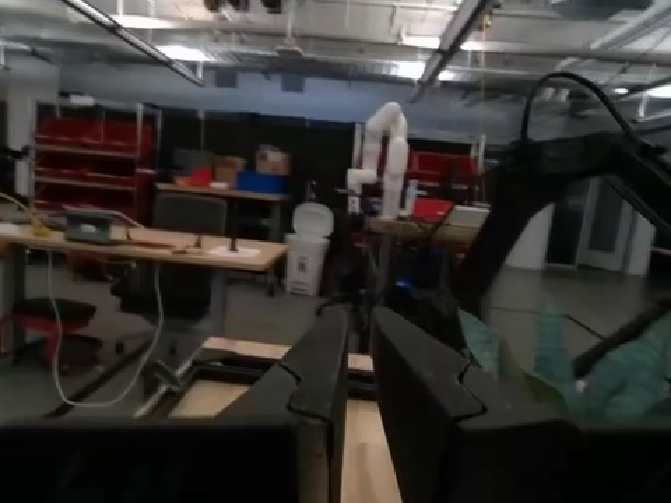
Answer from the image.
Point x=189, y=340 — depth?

The z-distance from the camera to point x=189, y=340 is 8.4 ft.

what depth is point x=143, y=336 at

Point x=143, y=336 has a depth from the camera of 9.5 ft.

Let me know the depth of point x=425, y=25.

The depth at point x=425, y=25 is 13.2 ft.

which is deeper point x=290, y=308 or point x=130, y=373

Of the two, point x=290, y=308 and point x=130, y=373, the farther is point x=290, y=308.

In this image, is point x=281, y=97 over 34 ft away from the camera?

no

